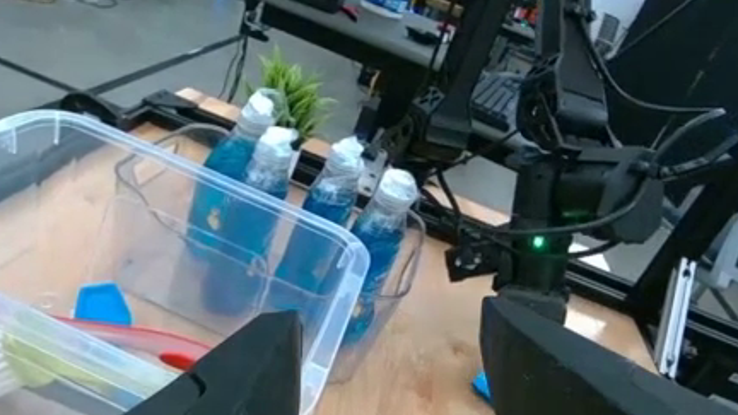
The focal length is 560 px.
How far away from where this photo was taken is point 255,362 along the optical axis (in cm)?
7.6

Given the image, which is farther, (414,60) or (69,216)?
(414,60)

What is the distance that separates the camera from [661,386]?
6.9cm

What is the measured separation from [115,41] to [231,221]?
386.4 centimetres

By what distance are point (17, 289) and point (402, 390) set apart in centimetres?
32.6

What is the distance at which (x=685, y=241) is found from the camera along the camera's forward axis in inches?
28.43

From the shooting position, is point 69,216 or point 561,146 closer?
point 69,216

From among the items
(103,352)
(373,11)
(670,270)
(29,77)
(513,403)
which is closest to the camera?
(513,403)

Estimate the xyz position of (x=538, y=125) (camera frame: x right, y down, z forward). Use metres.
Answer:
(0.152, -0.074, 0.511)

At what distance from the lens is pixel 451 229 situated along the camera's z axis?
76.6 cm

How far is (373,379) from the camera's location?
0.48 m

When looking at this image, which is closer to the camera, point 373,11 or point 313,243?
point 313,243

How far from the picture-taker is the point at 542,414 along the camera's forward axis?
81mm

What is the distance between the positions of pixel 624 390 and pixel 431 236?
70.4 centimetres

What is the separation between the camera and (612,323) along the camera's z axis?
2.409 feet

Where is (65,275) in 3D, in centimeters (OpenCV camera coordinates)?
(-25.7, 5.8, 45.0)

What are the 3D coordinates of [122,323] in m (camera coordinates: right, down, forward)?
(-0.180, 0.084, 0.388)

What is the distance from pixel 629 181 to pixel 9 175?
1.509ft

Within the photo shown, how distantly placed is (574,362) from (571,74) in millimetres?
492

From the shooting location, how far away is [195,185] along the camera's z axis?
0.40m

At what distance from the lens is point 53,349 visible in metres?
0.22

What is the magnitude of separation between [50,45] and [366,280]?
357.3 cm

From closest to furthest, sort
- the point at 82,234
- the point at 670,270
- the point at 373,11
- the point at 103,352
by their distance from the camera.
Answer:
the point at 103,352
the point at 82,234
the point at 670,270
the point at 373,11
